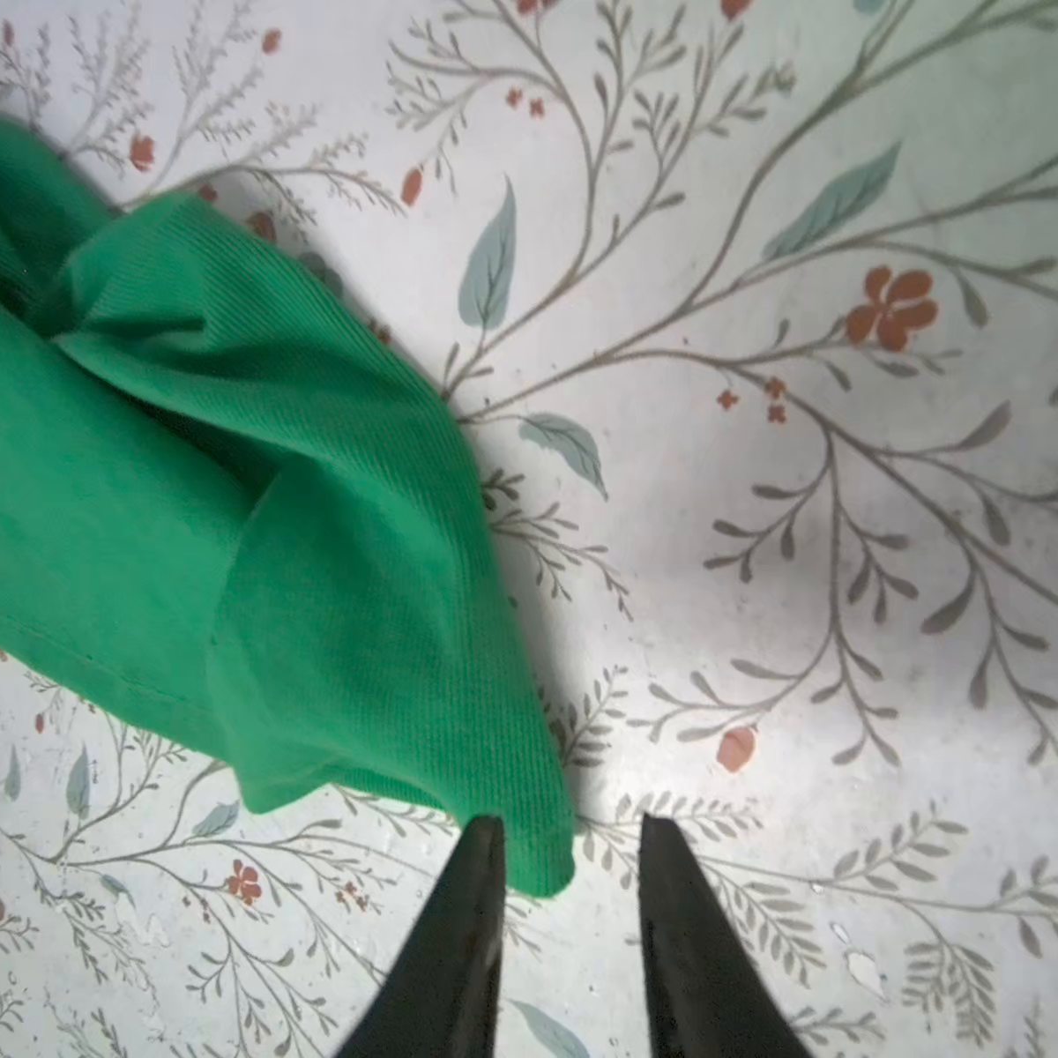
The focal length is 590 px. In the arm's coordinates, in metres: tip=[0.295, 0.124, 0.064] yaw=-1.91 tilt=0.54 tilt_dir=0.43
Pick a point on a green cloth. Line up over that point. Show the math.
Green cloth: pixel (76, 431)
Where the gripper would land: (650, 718)
Error right in the image ≈ -0.148 m
Error up in the image ≈ 0.065 m
Image right, in the arm's axes = (cos(yaw), sin(yaw)) = (cos(-1.91), sin(-1.91)) = (-0.333, -0.943)
Image up, in the arm's axes = (-sin(yaw), cos(yaw)) = (0.943, -0.333)
Move = error right × image right + error up × image up = -0.148 × (-0.333, -0.943) + 0.065 × (0.943, -0.333) = (0.111, 0.118) m
Target = tip + move = (0.295, 0.124) + (0.111, 0.118) = (0.406, 0.242) m
Length of the move = √(0.111² + 0.118²) = 0.162 m
Lined up before moving (within 0.02 m)? 0.162 ≥ 0.02, so no
